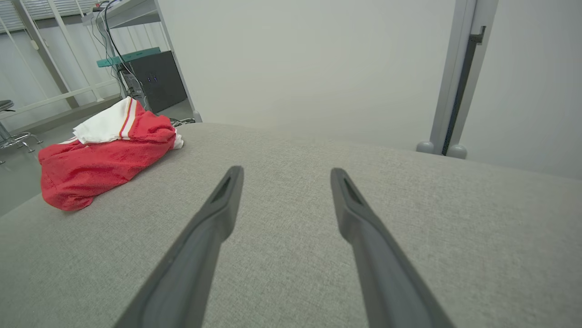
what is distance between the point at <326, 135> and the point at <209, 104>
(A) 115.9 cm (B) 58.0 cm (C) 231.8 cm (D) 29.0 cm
(B)
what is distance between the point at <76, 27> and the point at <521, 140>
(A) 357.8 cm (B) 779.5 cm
(A)
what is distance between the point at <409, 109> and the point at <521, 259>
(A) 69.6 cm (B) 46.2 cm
(B)
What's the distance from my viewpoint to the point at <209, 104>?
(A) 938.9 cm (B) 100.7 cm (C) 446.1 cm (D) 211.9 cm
(B)
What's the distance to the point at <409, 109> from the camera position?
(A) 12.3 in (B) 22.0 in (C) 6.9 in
(B)
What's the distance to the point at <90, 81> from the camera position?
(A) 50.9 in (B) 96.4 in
(B)
